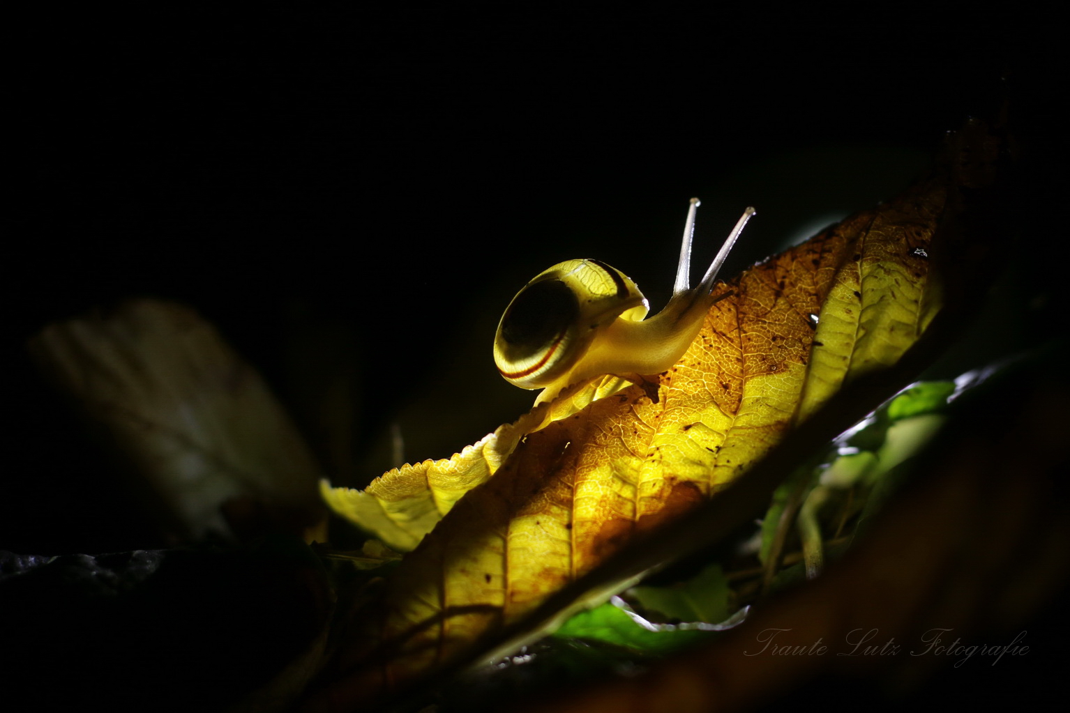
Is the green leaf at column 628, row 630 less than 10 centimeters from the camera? yes
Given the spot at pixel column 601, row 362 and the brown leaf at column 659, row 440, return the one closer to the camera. brown leaf at column 659, row 440
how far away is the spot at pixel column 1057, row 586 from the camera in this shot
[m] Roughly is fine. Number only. 0.06
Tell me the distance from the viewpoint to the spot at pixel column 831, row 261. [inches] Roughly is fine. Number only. 3
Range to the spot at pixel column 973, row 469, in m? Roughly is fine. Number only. 0.06
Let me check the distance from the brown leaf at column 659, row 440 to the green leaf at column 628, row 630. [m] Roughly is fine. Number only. 0.02
